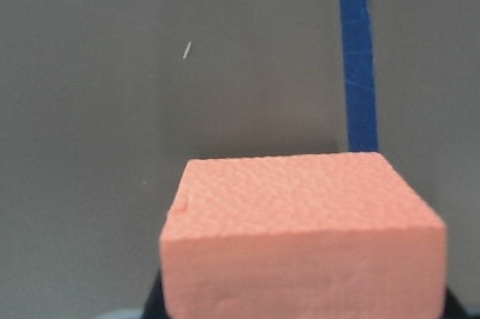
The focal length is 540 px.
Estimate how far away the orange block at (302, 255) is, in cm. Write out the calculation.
Real size ≈ 6.2 cm
Endpoints: (160, 255), (445, 255)
Size in pixels = 445 − 160 = 285 px
Depth = focal length × real size / size in pixels = 540 × 6.2 / 285 = 11.7 cm
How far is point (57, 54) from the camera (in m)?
0.17
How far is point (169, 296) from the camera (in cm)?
11.4
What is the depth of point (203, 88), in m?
0.17
